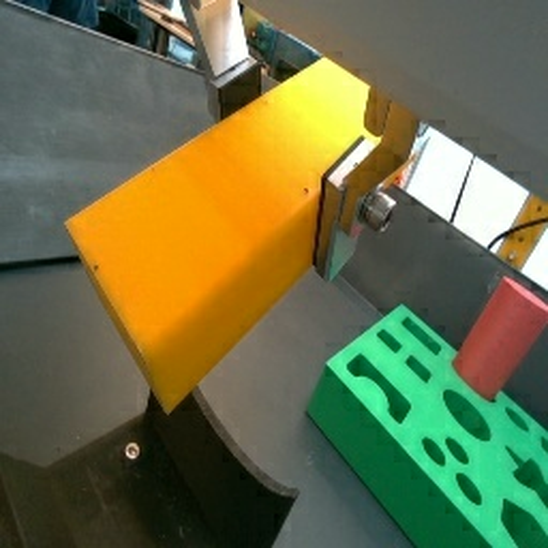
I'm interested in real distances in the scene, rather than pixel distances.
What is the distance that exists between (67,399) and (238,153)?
0.216 m

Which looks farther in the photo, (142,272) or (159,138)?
(159,138)

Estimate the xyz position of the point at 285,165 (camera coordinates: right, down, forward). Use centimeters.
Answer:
(0.6, -2.7, 11.2)

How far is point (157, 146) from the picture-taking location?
0.445m

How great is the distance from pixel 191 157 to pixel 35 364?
22.4 cm

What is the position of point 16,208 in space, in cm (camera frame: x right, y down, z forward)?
(-23.9, -4.6, 31.3)

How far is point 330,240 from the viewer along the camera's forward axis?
114mm

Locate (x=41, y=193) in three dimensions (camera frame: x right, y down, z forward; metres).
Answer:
(-0.227, -0.060, 0.332)

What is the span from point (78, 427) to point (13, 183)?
19.9 cm

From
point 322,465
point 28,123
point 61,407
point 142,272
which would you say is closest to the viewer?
point 142,272

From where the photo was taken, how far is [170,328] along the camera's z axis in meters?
0.083

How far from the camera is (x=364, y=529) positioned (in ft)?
0.889

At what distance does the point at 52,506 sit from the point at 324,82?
220 mm

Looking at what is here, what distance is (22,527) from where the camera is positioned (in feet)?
0.513

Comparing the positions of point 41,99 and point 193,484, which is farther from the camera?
point 41,99

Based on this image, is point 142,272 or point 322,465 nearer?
point 142,272

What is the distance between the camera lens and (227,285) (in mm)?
91

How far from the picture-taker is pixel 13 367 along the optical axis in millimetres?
246

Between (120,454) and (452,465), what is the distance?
0.268 m

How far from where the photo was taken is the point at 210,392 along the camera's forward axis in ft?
1.002

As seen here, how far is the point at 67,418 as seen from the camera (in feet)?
0.776

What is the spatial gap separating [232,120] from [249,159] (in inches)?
0.71

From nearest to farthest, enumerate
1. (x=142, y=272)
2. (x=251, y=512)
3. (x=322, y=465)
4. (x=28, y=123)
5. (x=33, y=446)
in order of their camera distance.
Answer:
(x=142, y=272), (x=251, y=512), (x=33, y=446), (x=322, y=465), (x=28, y=123)
